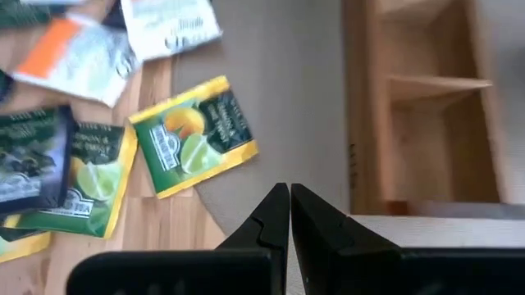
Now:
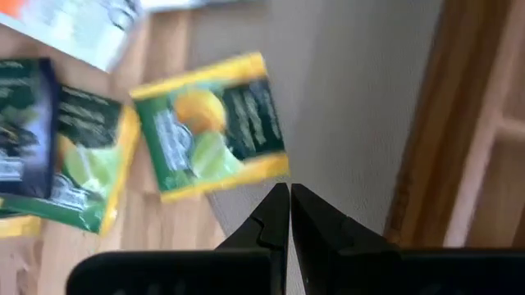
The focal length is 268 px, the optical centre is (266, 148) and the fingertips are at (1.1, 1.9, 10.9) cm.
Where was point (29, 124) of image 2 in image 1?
[48, 151]
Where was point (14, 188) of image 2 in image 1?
[32, 203]
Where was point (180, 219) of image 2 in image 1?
[175, 215]
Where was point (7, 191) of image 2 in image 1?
[26, 207]
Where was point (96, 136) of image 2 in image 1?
[102, 154]
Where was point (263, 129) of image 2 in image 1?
[233, 125]
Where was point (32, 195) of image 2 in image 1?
[47, 206]
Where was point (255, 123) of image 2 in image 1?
[227, 122]
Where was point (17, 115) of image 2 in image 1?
[40, 146]
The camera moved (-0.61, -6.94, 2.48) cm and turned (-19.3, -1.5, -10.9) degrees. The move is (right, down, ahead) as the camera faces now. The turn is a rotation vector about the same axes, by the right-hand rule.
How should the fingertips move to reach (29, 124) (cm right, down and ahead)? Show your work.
Same point in image 1: (48, 151)
Lens distortion: small
Without the rotation = (48, 151) rotated by (19.3, 1.5, 10.9) degrees = (55, 14)
Shift in y = 14 - 124 = -110 px
Pixels from centre = 14 - 148 = -134 px
Depth = (focal length × move down - pixels from centre × move ahead) / shift = (268 × (-6.94) - (-134) × 2.48) / (-110) = (-1859.92 - (-332.32)) / (-110) = -1527.6 / (-110) = 13.9 cm
Right of the camera ≈ -12.5 cm
Down from the camera ≈ -1.3 cm
From the fingertips = (right, down, depth) - fingertips = (-12.5, -1.3, 13.9) - (1.1, 1.9, 10.9) = (-13.6, -3.2, 3.0) cm
Is that point where the fingertips would close? no
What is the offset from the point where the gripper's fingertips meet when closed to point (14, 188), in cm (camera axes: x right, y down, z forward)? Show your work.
Same point in image 1: (32, 203)
Lens distortion: small
Without the rotation = (32, 203) rotated by (19.3, 1.5, 10.9) degrees = (43, 68)
Shift in y = 68 - 188 = -120 px
Pixels from centre = 68 - 148 = -80 px
Depth = (focal length × move down - pixels from centre × move ahead) / shift = (268 × (-6.94) - (-80) × 2.48) / (-120) = (-1859.92 - (-198.4)) / (-120) = -1661.52 / (-120) = 13.8 cm
Right of the camera ≈ -13.2 cm
Down from the camera ≈ 2.1 cm
From the fingertips = (right, down, depth) - fingertips = (-13.2, 2.1, 13.8) - (1.1, 1.9, 10.9) = (-14.3, 0.2, 2.9) cm
Is that point where the fingertips would close? no
